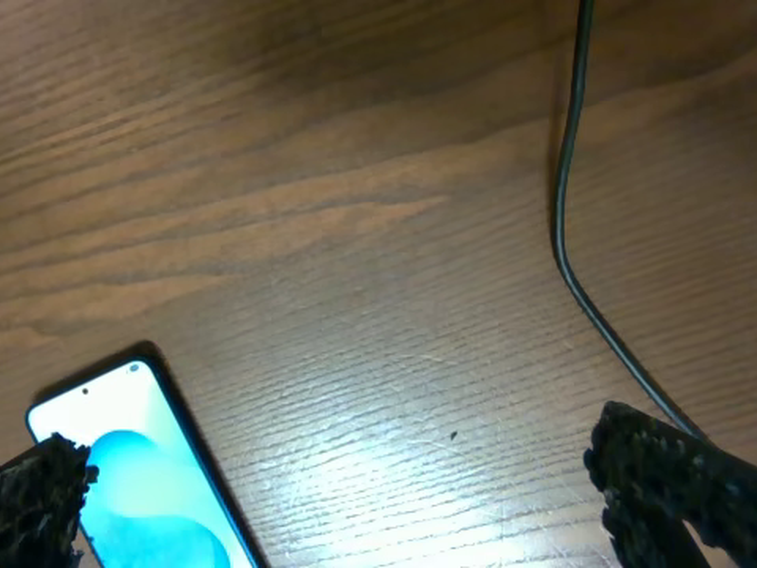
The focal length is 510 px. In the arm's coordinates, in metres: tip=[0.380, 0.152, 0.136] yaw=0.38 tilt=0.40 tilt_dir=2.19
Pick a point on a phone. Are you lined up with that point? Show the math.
Phone: pixel (161, 519)
Going straight down, the gripper lands at: (350, 343)
Offset right in the picture ≈ -0.091 m
Offset up in the picture ≈ -0.088 m
Picture right, in the arm's axes = (cos(yaw), sin(yaw)) = (cos(0.38), sin(0.38)) = (0.929, 0.371)
Picture up, in the arm's axes = (-sin(yaw), cos(yaw)) = (-0.371, 0.929)
Move = offset right × picture right + offset up × picture up = -0.091 × (0.929, 0.371) + (-0.088) × (-0.371, 0.929) = (-0.052, -0.116) m
New position = tip + move = (0.380, 0.152) + (-0.052, -0.116) = (0.328, 0.036) m
Distance to move = √((-0.052)² + (-0.116)²) = 0.127 m
Lined up (within 0.02 m)? 0.127 ≥ 0.02, so no
